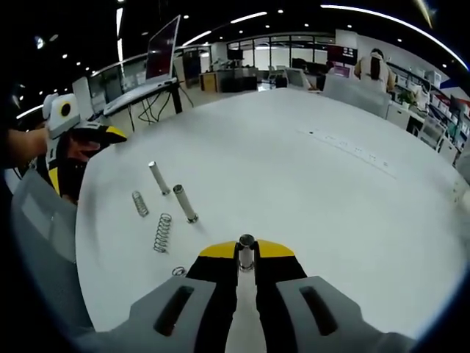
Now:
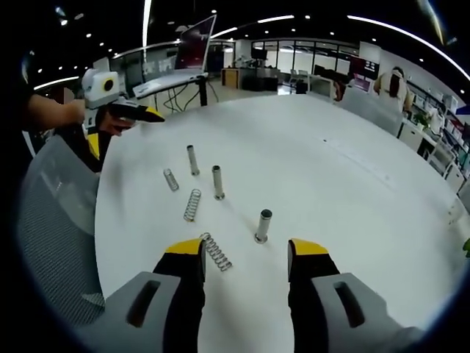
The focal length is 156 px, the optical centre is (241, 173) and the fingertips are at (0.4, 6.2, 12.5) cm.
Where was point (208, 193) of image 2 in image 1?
[181, 215]
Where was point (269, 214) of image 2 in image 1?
[250, 240]
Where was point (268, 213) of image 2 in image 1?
[248, 239]
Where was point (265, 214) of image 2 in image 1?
[244, 241]
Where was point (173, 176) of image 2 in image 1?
[142, 199]
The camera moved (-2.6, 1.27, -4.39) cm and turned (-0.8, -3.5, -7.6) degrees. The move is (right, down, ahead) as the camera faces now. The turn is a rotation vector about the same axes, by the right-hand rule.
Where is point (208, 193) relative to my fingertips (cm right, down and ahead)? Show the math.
Match in image 1: (181, 215)
Lens distortion: too large to triangulate
Depth ~ 24.7 cm
Right of the camera ~ -5.3 cm
Down from the camera ~ 3.3 cm
From the fingertips = (right, down, depth) - fingertips = (-5.3, 3.3, 24.7) - (0.4, 6.2, 12.5) = (-5.7, -2.9, 12.2) cm
Between the fingers? no
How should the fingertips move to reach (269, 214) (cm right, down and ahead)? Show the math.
Match in image 1: (250, 240)
Lens distortion: too large to triangulate
Depth ~ 15.1 cm
Right of the camera ~ 2.9 cm
Down from the camera ~ 4.1 cm
From the fingertips = (right, down, depth) - fingertips = (2.9, 4.1, 15.1) - (0.4, 6.2, 12.5) = (2.5, -2.1, 2.6) cm
Between the fingers? no
